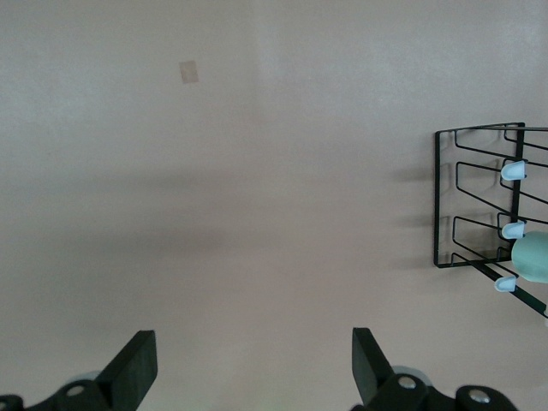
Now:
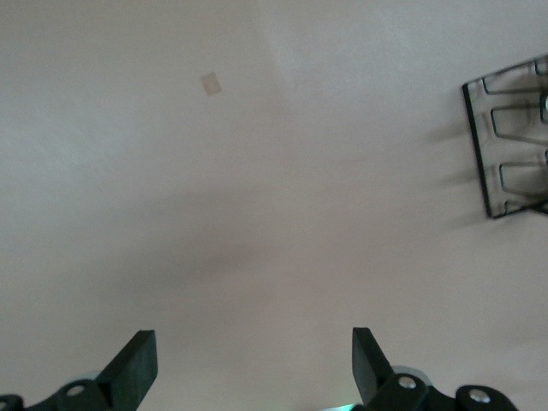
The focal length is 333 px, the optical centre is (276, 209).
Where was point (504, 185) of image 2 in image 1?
[455, 236]
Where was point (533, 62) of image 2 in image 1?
[503, 127]
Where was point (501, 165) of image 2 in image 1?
[456, 217]
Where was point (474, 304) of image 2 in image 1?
[404, 345]
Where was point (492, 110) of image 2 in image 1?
[458, 163]
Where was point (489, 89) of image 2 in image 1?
[459, 142]
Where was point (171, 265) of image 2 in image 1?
[110, 247]
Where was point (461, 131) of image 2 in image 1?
[425, 176]
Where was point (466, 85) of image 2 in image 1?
[438, 133]
